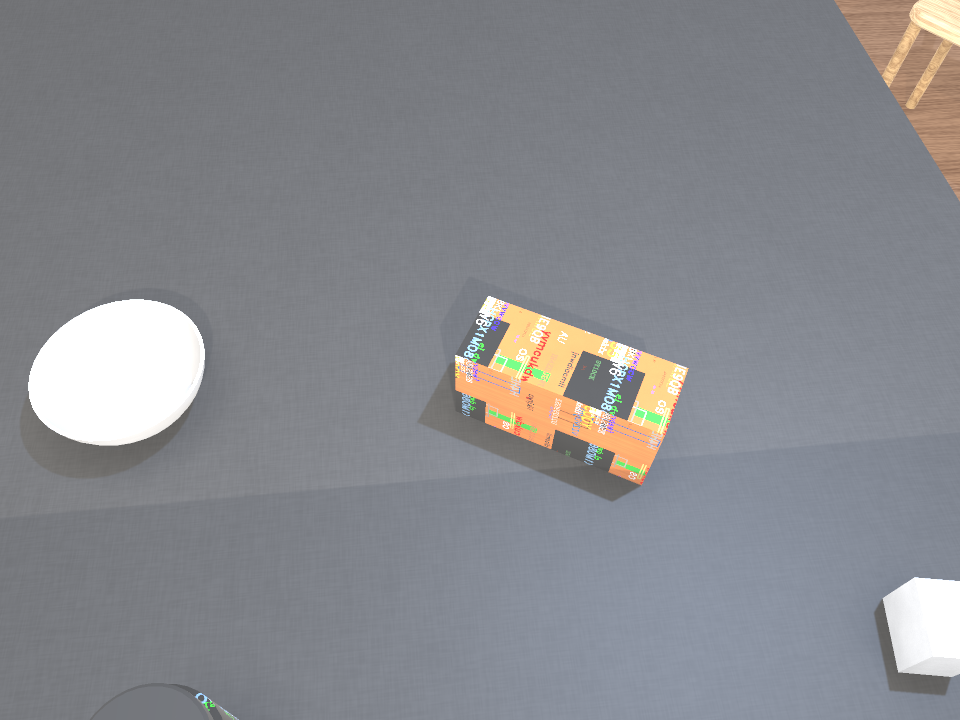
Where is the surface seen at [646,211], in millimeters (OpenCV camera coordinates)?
(172, -153, 799)

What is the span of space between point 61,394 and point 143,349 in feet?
0.245

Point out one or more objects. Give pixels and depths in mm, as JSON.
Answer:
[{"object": "box", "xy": [566, 388], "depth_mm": 575}]

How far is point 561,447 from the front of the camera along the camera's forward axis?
63.4 cm

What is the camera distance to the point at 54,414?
0.616 metres

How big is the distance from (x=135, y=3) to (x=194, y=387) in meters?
0.637

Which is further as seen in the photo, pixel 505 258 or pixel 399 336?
pixel 505 258

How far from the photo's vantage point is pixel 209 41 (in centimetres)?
94.1

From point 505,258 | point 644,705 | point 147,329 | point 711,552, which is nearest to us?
point 644,705

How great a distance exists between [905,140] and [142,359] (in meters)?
0.835

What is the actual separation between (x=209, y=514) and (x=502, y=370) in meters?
0.257

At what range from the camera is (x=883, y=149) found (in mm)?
861

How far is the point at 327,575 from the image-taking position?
0.582m

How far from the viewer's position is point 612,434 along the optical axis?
0.585 metres

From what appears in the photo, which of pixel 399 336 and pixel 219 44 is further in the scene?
pixel 219 44

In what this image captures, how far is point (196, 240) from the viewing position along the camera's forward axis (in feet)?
2.505

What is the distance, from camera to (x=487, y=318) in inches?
23.98

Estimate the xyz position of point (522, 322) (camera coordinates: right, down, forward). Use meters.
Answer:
(0.033, -0.029, 0.608)
